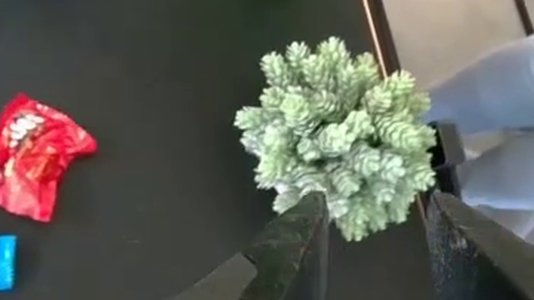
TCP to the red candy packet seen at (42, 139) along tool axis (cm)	21.8
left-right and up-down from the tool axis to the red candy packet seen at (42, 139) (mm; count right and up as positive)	-221, -63
